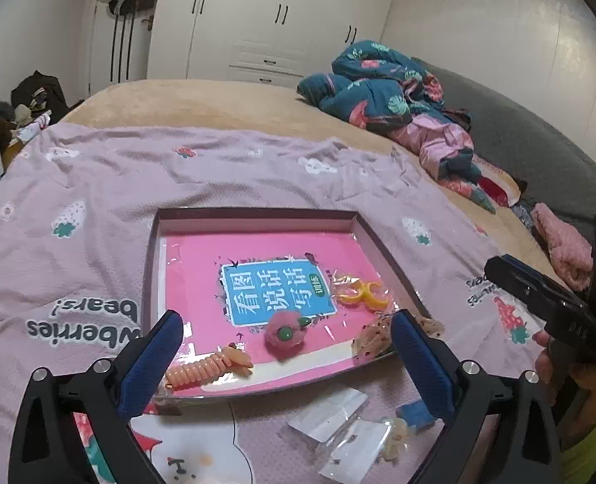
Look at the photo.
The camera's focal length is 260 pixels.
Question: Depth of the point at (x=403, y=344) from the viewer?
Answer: About 9.8 cm.

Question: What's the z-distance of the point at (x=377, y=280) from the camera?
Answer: The point at (x=377, y=280) sits about 35.2 cm away.

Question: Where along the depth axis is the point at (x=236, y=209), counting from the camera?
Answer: 32.8 cm or so.

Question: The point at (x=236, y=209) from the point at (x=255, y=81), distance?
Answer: It's about 245.1 cm.

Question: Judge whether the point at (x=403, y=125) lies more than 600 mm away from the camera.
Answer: Yes.

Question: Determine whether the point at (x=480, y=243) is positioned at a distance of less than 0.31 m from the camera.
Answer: No.

